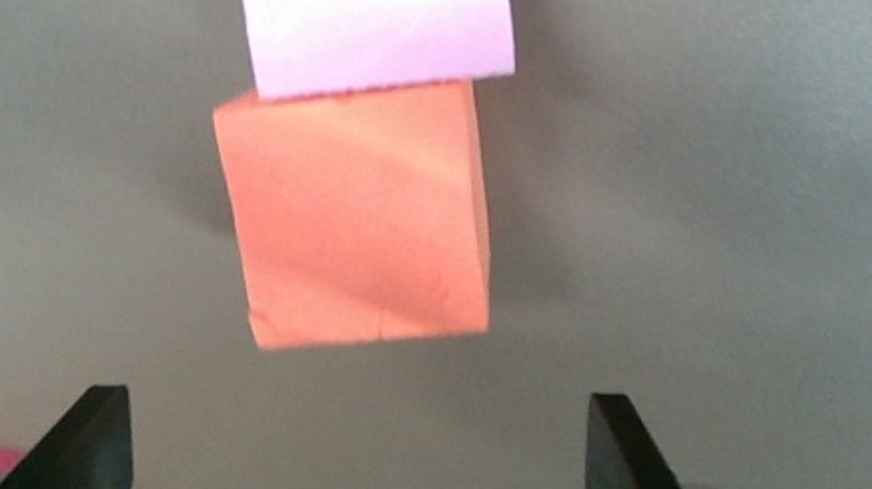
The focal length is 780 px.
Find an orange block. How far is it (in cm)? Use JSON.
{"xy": [355, 189], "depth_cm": 18.3}
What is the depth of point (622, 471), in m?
0.124
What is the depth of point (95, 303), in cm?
26.5
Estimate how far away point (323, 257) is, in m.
0.189
